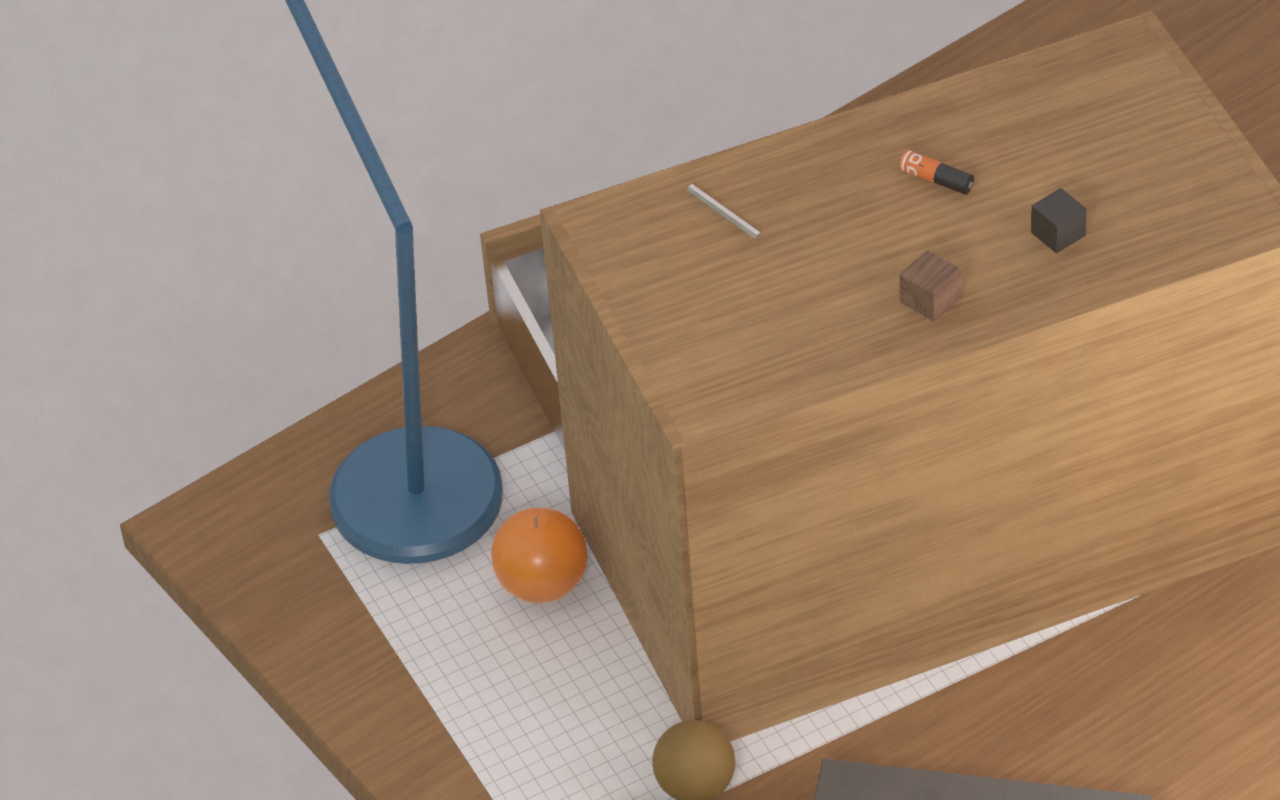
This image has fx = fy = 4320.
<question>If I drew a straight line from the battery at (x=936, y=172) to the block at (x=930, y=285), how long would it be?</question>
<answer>12 cm.</answer>
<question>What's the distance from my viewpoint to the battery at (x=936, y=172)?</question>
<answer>288 cm.</answer>
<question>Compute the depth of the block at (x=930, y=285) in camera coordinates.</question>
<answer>278 cm.</answer>
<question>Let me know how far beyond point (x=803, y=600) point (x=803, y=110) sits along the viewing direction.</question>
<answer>179 cm.</answer>
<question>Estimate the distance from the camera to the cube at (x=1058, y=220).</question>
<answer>282 cm.</answer>
